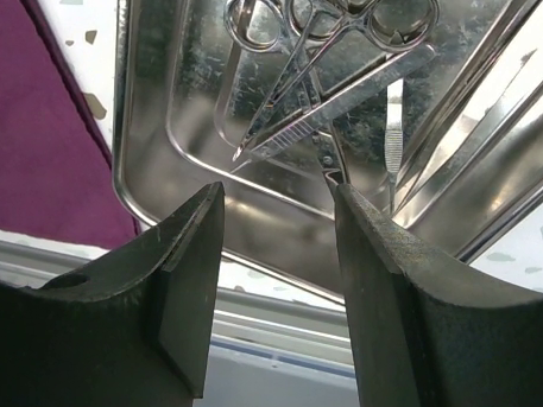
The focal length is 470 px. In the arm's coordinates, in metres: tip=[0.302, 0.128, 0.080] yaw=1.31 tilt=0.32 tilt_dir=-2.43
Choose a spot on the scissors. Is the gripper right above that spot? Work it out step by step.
Scissors: pixel (302, 72)
Spot straight below the gripper: (323, 76)
Offset right in the picture ≈ -0.009 m
Offset up in the picture ≈ 0.002 m
Picture right, in the arm's axes = (cos(yaw), sin(yaw)) = (cos(1.31), sin(1.31)) = (0.258, 0.966)
Picture up, in the arm's axes = (-sin(yaw), cos(yaw)) = (-0.966, 0.258)
Move = offset right * picture right + offset up * picture up = -0.009 * (0.258, 0.966) + 0.002 * (-0.966, 0.258) = (-0.004, -0.008) m
Goal = tip + move = (0.302, 0.128) + (-0.004, -0.008) = (0.298, 0.120) m
Length of the move = sqrt((-0.004)^2 + (-0.008)^2) = 0.009 m
Lined up (within 0.02 m)? 0.009 < 0.02, so yes
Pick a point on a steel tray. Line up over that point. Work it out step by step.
Steel tray: pixel (149, 24)
Spot straight below the gripper: (323, 76)
Offset right in the picture ≈ -0.080 m
Offset up in the picture ≈ 0.015 m
Picture right, in the arm's axes = (cos(yaw), sin(yaw)) = (cos(1.31), sin(1.31)) = (0.258, 0.966)
Picture up, in the arm's axes = (-sin(yaw), cos(yaw)) = (-0.966, 0.258)
Move = offset right * picture right + offset up * picture up = -0.080 * (0.258, 0.966) + 0.015 * (-0.966, 0.258) = (-0.035, -0.073) m
Goal = tip + move = (0.302, 0.128) + (-0.035, -0.073) = (0.267, 0.055) m
Length of the move = sqrt((-0.035)^2 + (-0.073)^2) = 0.081 m
Lined up before the move (within 0.02 m)? 0.081 >= 0.02, so no
